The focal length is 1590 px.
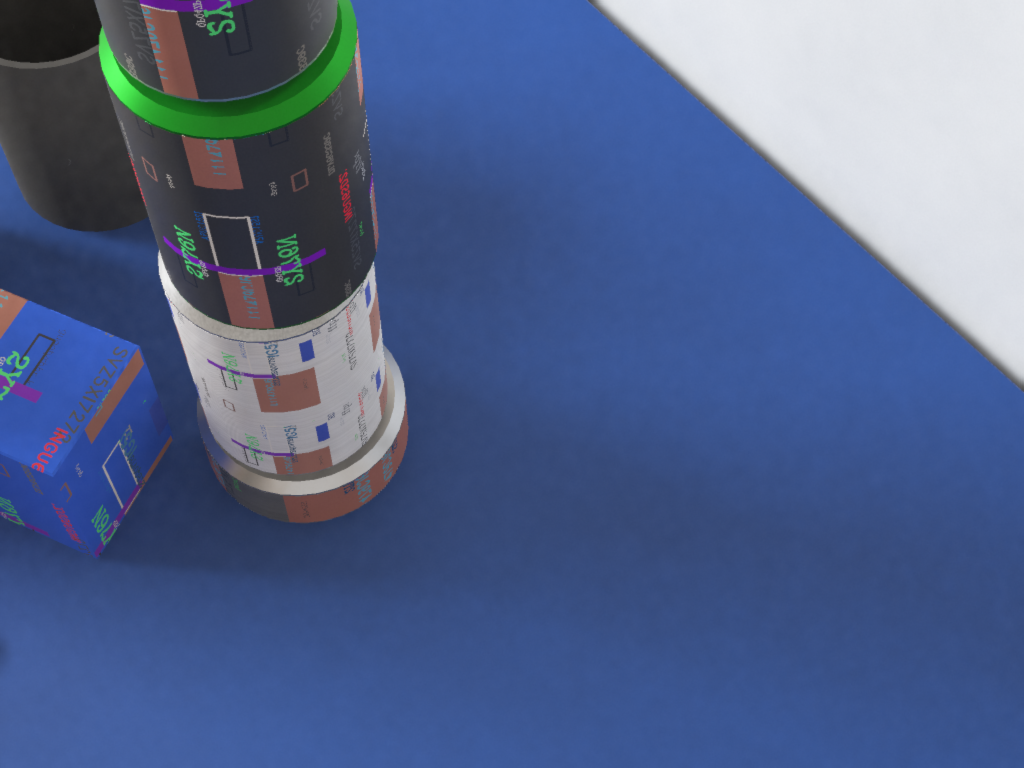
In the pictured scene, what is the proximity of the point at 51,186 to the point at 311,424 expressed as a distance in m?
0.20

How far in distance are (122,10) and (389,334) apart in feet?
0.99

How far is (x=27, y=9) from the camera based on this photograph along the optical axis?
0.70 meters

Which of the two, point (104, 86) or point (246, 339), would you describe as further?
point (104, 86)

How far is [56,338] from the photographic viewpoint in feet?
2.00

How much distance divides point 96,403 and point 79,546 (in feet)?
0.26

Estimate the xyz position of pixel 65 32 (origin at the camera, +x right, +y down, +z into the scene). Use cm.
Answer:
(-20.2, -15.9, 72.2)

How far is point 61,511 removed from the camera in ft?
2.01

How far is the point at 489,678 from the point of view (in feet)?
2.06

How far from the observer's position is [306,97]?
44.5 centimetres

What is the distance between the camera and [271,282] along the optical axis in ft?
1.66

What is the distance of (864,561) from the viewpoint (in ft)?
2.14

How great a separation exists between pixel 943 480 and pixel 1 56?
1.473 feet

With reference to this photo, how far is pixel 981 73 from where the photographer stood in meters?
0.61

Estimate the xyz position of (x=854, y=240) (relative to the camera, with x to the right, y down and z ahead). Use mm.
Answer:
(158, -66, 733)

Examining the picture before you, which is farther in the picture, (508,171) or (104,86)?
(508,171)
